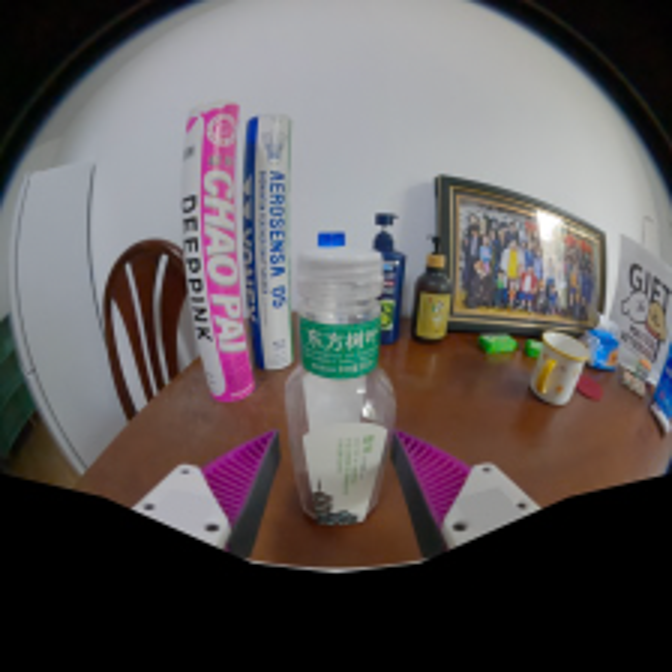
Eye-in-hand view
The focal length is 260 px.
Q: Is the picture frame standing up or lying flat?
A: The picture frame is standing upright.
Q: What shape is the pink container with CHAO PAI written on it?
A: A tall cylinder
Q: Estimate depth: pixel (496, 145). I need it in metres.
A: 0.430 metres
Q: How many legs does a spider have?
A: Eight legs
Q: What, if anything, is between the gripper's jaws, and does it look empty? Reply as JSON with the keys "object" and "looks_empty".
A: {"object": "clear plastic bottle", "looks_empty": true}
